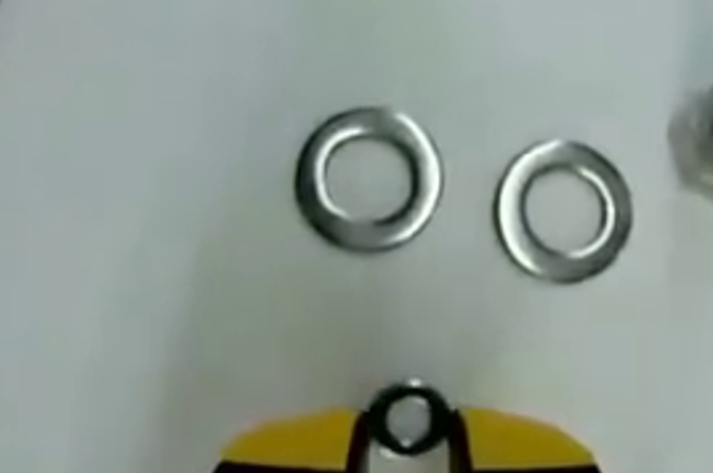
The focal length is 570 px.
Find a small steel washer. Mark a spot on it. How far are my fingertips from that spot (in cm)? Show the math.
Where the fingertips would meet: at (405, 424), depth ~ 12.5 cm
Small steel washer: at (557, 155), depth ~ 13.9 cm
Ahead = object depth - fingertip depth = 13.9 - 12.5 = 1.4 cm
Right of the fingertips ~ 3.9 cm
Down from the fingertips ~ -6.5 cm
Distance = sqrt(ahead**2 + right**2 + down**2) = sqrt(1.4**2 + 3.9**2 + (-6.5)**2) = 7.7 cm
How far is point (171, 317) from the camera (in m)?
0.128
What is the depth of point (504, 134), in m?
0.141
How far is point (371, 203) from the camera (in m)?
0.136
